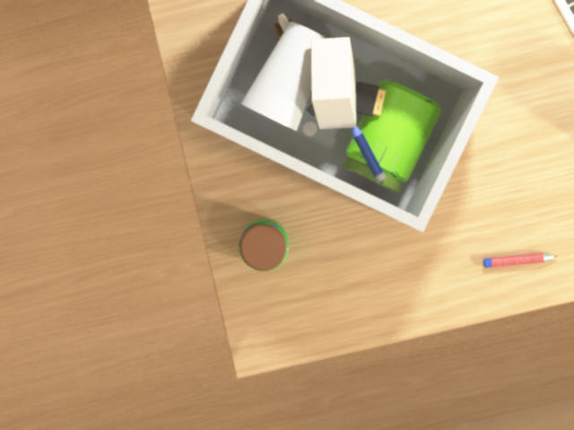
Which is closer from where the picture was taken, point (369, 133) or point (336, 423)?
point (369, 133)

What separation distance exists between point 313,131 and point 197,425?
1.132 m

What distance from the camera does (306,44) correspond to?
1469 millimetres

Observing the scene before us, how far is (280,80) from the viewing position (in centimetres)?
146.7

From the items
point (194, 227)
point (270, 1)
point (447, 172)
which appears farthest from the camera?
point (194, 227)

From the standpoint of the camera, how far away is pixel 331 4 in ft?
4.712

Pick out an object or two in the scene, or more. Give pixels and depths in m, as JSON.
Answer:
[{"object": "jar", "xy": [264, 245], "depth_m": 1.509}]

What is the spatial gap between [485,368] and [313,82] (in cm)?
128.6

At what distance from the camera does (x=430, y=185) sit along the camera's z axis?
1.472m

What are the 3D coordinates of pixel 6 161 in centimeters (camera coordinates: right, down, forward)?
(-57.4, -10.9, 254.7)

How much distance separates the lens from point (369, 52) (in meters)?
1.605

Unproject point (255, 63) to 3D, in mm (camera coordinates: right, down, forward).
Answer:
(-41, -196, 1606)

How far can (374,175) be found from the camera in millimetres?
1519

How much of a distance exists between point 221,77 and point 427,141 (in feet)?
1.038

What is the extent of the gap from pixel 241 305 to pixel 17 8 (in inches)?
45.74

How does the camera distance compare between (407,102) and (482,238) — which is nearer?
(407,102)

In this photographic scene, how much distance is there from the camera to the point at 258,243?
1.509 metres

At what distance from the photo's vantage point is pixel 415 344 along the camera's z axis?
256.7 cm
